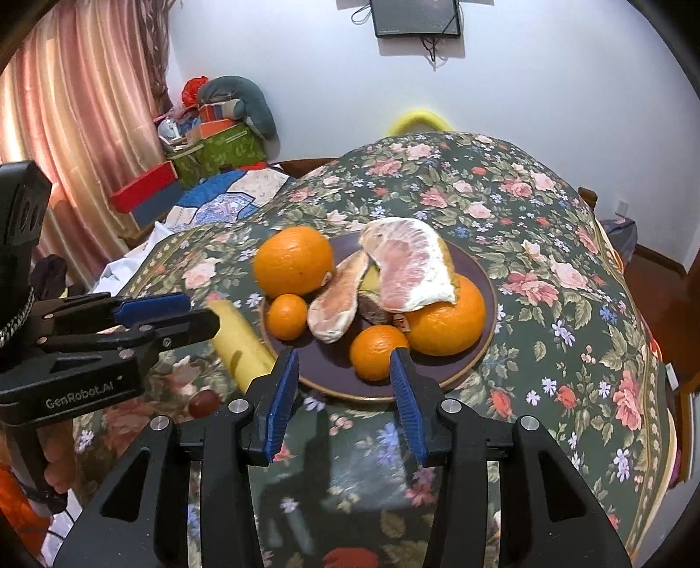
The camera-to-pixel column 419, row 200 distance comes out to 38.5 centimetres.
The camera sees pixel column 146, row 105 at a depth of 110.9 centimetres.
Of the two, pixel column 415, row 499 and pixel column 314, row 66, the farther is pixel column 314, row 66.
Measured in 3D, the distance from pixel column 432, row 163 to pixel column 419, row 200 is 10.1 centimetres.
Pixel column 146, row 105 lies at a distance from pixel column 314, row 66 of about 113.9 centimetres.
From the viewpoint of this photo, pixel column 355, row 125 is 128.3 centimetres away.
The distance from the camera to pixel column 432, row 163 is 41.8 centimetres.
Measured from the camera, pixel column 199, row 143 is 118.6 centimetres away.
